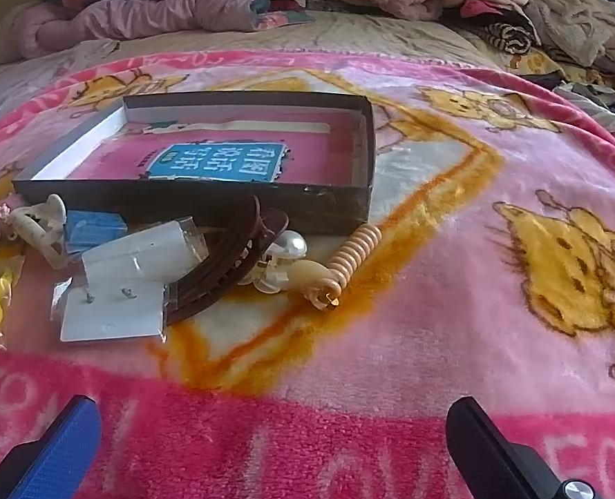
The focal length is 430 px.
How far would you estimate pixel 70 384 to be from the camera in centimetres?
20.2

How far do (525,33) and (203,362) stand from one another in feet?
5.716

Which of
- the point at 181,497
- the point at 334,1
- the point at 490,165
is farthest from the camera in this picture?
the point at 334,1

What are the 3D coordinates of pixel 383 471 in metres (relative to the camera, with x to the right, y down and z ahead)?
(0.037, 0.101, 0.173)

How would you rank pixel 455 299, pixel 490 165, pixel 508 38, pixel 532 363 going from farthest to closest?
pixel 508 38 > pixel 490 165 > pixel 455 299 > pixel 532 363

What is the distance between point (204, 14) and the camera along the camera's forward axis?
4.081 feet

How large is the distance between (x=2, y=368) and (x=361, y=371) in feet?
0.714

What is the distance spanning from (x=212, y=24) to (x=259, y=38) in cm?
27.2

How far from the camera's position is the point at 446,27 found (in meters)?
1.477

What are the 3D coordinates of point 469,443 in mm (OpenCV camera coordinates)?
(41, 47, 92)

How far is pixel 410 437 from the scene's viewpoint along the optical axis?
18.5 centimetres

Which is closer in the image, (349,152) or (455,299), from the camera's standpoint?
(455,299)

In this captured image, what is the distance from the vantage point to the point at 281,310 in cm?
25.2

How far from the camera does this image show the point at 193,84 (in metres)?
0.632

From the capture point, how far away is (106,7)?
1.239 meters

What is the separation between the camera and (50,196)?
11.39 inches

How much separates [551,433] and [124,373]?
23.4 cm

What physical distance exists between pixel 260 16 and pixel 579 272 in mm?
1299

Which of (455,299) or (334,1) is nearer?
(455,299)

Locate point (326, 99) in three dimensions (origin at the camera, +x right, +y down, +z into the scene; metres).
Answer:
(0.023, -0.171, 0.464)

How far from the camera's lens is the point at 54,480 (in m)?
0.071

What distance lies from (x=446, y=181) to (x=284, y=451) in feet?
0.920

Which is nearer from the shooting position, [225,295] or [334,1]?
[225,295]
